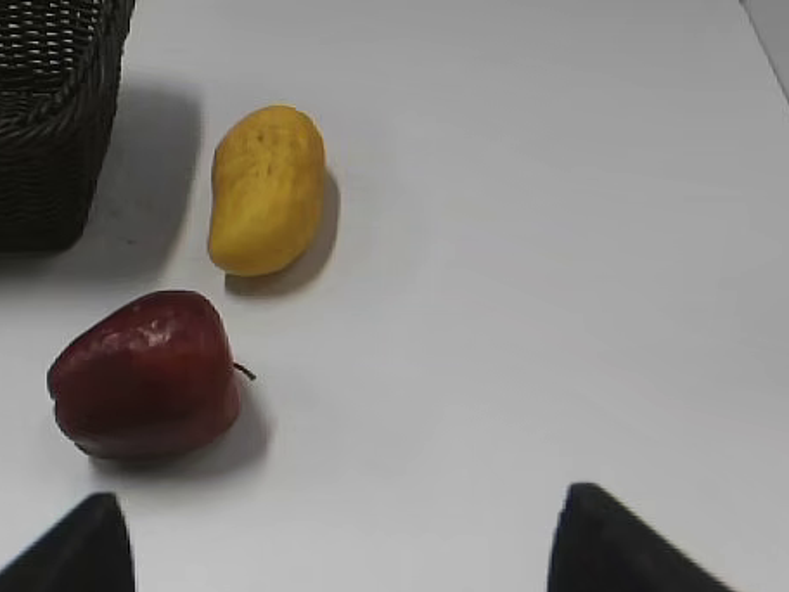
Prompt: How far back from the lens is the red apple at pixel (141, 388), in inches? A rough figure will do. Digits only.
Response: 14

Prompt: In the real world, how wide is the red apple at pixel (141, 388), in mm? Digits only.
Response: 76

